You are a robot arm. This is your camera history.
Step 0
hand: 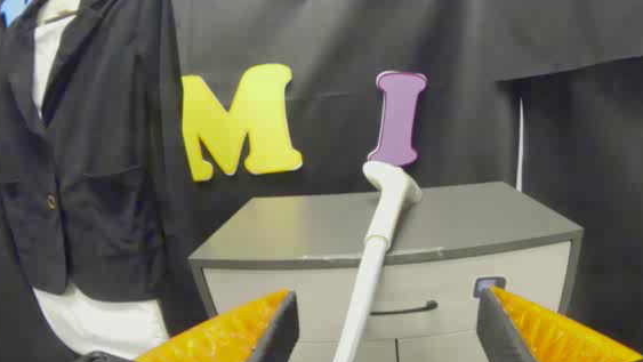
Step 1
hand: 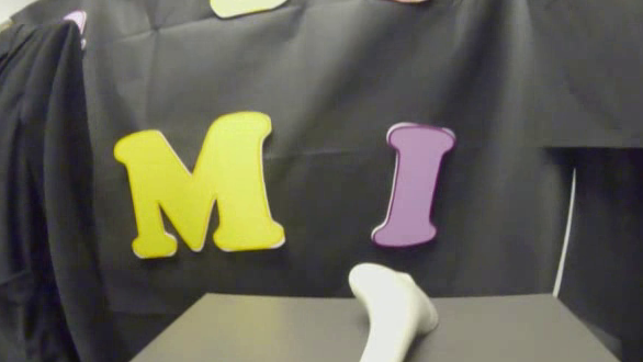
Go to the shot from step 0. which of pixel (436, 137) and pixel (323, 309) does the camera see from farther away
Pixel (436, 137).
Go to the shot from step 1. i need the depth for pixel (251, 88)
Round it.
About 70 centimeters.
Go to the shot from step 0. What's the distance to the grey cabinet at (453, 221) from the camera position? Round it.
About 50 centimeters.
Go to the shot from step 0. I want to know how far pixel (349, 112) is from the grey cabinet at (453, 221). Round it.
About 53 centimeters.
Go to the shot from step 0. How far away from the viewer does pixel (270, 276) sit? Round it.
About 45 centimeters.
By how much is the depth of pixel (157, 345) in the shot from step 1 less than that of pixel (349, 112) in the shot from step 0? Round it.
60 centimeters.
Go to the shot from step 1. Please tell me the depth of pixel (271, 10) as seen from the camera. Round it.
About 69 centimeters.
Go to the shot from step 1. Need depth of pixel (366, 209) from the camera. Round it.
About 71 centimeters.
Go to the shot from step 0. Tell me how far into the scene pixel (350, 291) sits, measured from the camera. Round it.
About 43 centimeters.
